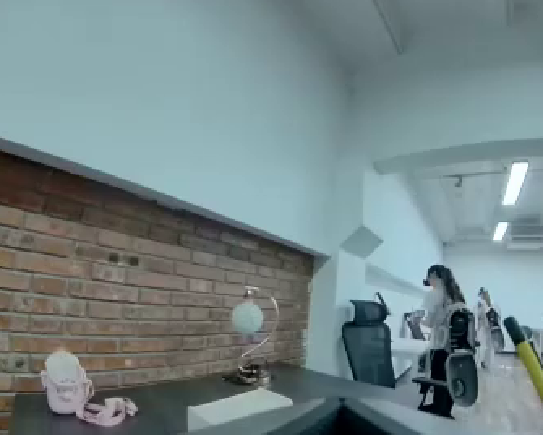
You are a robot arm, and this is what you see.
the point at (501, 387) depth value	1.829 meters
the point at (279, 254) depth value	1.398 meters
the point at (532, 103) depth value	0.972 meters
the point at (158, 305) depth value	0.889 meters
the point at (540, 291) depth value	2.814 meters
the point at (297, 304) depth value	1.434 meters
